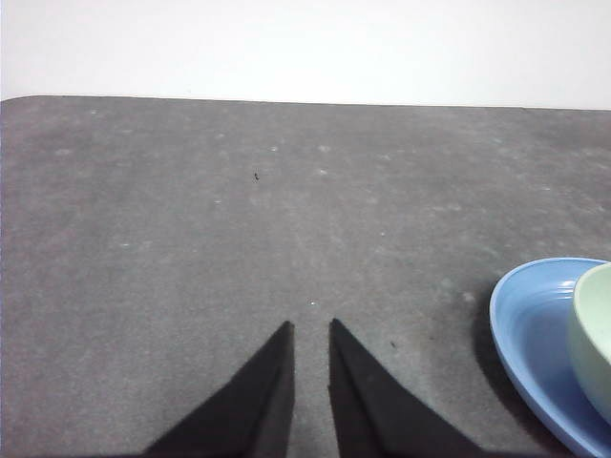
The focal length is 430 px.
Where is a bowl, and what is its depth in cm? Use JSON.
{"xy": [593, 350], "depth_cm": 21.1}
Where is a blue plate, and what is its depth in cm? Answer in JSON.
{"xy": [531, 300], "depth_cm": 31.7}
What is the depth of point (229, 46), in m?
0.663
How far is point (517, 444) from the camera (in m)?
0.231
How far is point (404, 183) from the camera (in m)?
0.494
